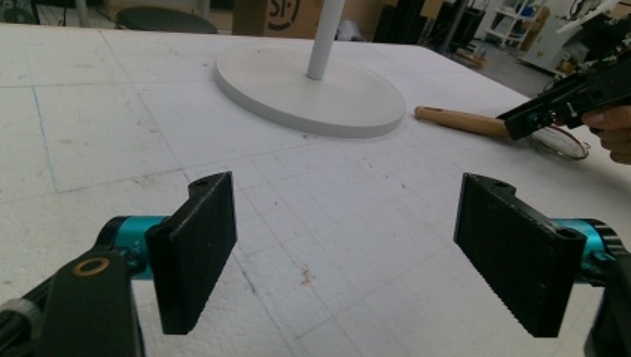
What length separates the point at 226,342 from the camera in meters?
0.130

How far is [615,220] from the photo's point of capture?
294mm

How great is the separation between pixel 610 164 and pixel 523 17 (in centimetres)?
392.1

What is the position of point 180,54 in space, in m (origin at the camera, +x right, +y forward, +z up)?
(-0.148, 0.353, 0.137)

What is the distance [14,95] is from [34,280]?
0.542ft

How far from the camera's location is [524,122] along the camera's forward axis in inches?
13.60

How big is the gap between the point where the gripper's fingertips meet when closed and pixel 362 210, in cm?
10.6

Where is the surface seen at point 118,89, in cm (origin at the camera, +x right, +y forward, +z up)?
(-16.2, 26.4, 7.3)

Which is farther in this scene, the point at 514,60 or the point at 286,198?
the point at 514,60

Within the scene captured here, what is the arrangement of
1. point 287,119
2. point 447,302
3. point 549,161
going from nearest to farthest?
point 447,302 < point 287,119 < point 549,161

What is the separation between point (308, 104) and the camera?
30.0 centimetres

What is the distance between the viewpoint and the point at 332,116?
0.291 metres

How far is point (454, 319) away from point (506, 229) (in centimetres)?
10.6

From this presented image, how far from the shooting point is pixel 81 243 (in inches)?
5.84

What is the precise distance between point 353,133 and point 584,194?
0.246 metres

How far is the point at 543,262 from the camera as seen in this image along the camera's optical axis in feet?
0.225

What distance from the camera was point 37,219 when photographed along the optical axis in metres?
0.153

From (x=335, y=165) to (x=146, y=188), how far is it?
0.433 feet

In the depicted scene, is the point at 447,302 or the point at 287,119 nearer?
the point at 447,302

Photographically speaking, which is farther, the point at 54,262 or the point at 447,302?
the point at 447,302

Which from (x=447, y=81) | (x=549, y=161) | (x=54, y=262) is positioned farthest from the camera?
(x=447, y=81)

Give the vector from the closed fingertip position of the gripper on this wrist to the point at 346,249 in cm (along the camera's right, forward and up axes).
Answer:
(0.8, 7.2, -3.3)

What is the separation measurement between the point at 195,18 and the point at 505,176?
1.219 m

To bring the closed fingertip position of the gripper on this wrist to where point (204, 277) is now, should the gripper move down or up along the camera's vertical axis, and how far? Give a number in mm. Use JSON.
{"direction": "down", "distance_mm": 18}

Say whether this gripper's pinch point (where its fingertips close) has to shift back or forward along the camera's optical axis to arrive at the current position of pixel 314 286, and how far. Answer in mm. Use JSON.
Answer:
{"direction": "forward", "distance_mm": 48}

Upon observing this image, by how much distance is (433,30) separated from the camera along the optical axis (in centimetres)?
308.0

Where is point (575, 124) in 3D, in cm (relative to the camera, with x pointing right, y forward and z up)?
(27.7, 34.1, 5.8)
